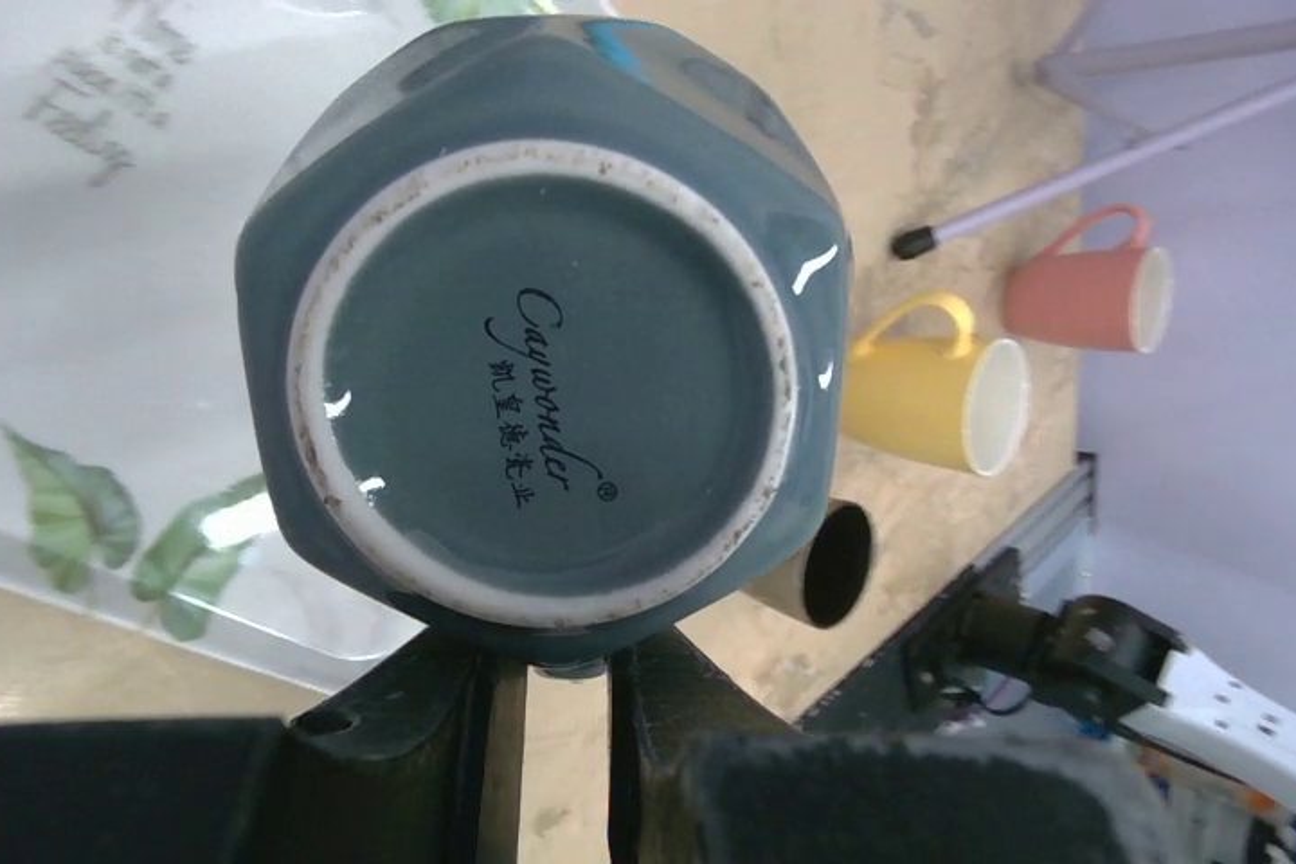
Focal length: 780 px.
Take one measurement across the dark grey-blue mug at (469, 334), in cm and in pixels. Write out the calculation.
Physical size ~ 5.6 cm
Opposite edges: (240, 319), (840, 359)
Size in pixels = sqrt((840 - 240)**2 + (359 - 319)**2) = 601 px
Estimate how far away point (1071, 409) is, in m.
0.800
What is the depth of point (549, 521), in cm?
7.3
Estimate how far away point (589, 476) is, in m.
0.071
